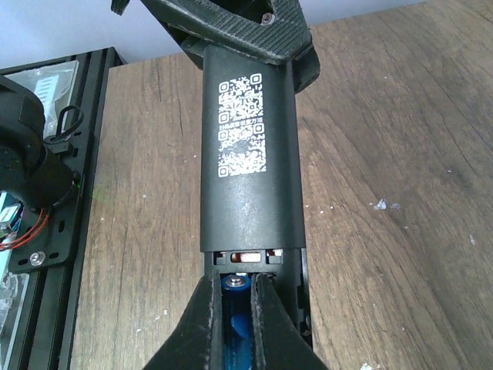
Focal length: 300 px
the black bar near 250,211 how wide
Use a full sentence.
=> Measured across, the black bar near 250,211 comes to 3.6 centimetres.
